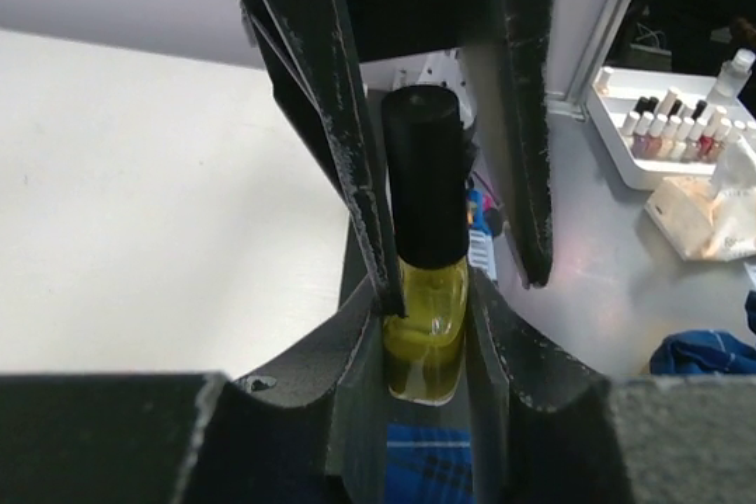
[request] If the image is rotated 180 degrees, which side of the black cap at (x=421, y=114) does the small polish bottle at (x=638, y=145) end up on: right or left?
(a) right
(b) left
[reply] b
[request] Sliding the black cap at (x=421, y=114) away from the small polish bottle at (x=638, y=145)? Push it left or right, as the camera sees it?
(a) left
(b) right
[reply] a
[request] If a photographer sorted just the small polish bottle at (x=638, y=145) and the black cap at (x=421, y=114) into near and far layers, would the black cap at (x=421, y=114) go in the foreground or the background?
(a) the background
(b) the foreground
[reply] b
